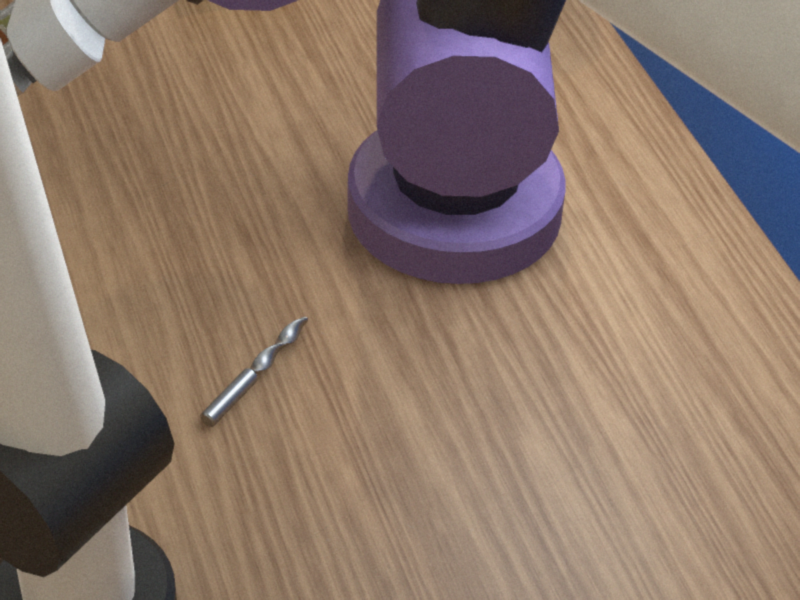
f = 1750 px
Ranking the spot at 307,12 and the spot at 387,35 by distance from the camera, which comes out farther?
the spot at 307,12
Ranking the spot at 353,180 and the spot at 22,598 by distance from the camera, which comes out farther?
the spot at 353,180
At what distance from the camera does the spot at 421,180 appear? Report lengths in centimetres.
105.2 centimetres
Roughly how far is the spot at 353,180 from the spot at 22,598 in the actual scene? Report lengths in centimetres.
36.5 centimetres
